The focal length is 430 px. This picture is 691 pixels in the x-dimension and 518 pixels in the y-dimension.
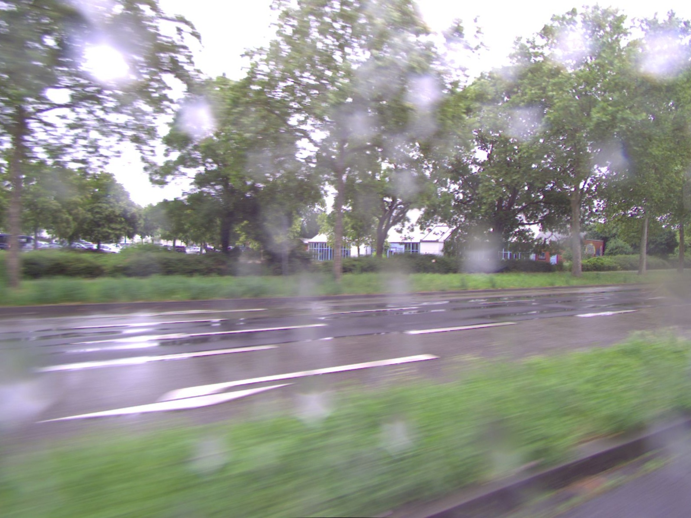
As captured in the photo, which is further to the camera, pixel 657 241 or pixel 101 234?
pixel 657 241

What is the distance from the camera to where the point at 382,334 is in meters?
8.55

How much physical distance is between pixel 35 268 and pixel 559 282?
26923mm

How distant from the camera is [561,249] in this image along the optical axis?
5445cm

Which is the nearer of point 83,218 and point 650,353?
point 650,353

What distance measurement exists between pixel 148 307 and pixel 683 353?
12.6 m

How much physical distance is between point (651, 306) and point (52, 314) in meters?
17.8

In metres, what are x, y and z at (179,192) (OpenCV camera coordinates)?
(-12.27, -4.72, 31.34)

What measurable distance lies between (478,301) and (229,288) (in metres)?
8.47

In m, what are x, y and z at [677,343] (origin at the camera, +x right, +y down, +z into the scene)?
(4.55, 1.12, 5.86)

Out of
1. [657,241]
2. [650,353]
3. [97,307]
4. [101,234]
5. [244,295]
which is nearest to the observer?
[650,353]

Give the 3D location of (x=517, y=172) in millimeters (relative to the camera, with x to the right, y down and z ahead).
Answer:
(12079, -5836, 29987)

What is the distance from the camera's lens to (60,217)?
129 feet

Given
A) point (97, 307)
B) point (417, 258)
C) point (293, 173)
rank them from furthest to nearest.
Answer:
1. point (417, 258)
2. point (293, 173)
3. point (97, 307)

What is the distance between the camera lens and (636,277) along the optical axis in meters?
30.7

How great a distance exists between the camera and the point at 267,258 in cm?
2658

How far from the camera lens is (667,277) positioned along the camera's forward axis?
1344 inches

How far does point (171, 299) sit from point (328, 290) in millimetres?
5584

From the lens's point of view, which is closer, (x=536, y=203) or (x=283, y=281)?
(x=283, y=281)

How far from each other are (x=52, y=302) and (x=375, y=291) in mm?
10904

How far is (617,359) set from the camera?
185 inches

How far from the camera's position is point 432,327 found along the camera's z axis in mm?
9064

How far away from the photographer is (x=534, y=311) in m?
11.9
